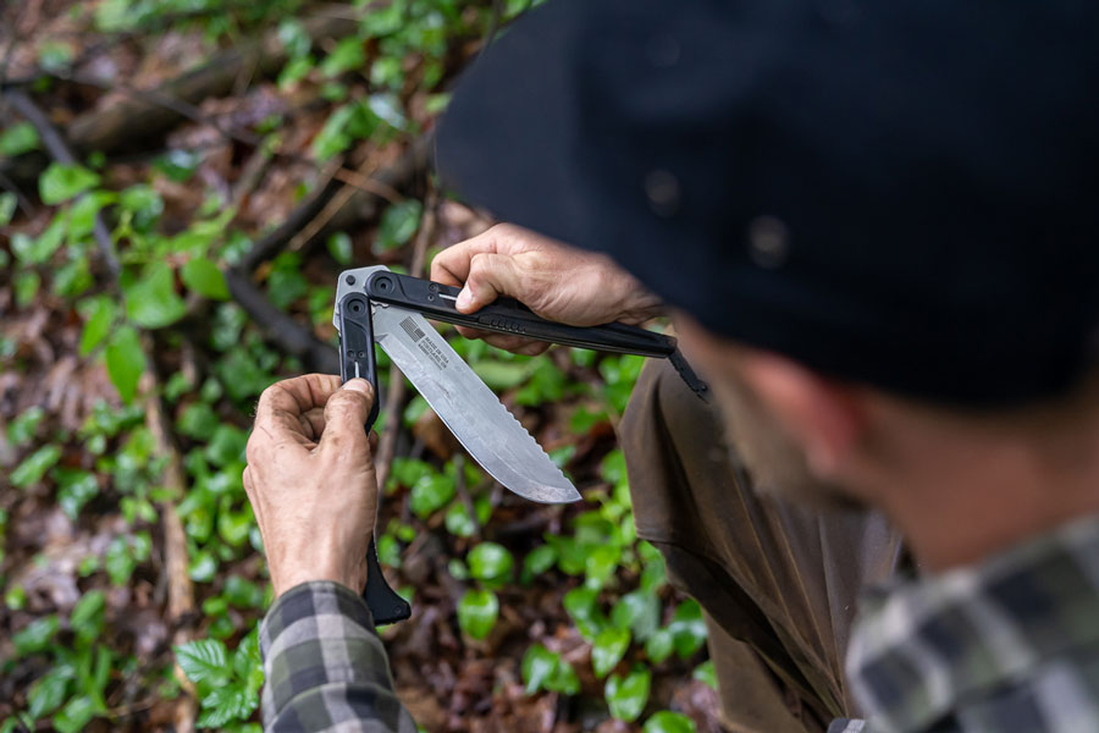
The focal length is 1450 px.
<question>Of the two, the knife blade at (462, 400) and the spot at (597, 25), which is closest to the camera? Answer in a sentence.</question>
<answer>From the camera's viewpoint, the closer of the knife blade at (462, 400) and the spot at (597, 25) is the spot at (597, 25).</answer>
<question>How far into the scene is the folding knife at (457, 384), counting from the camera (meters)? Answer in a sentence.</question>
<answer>The folding knife at (457, 384) lies at roughly 0.740 meters from the camera.</answer>
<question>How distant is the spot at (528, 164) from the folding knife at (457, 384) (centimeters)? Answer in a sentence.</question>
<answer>The direct distance between the folding knife at (457, 384) and the spot at (528, 164) works out to 25.0 centimeters.</answer>
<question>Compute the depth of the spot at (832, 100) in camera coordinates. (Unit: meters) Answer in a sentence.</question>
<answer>From where the picture was taken, the spot at (832, 100) is about 0.447 meters away.</answer>
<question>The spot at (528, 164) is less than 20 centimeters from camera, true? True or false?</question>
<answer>False</answer>
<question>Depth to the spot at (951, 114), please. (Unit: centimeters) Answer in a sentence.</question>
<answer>The spot at (951, 114) has a depth from the camera of 44.4 centimeters.</answer>
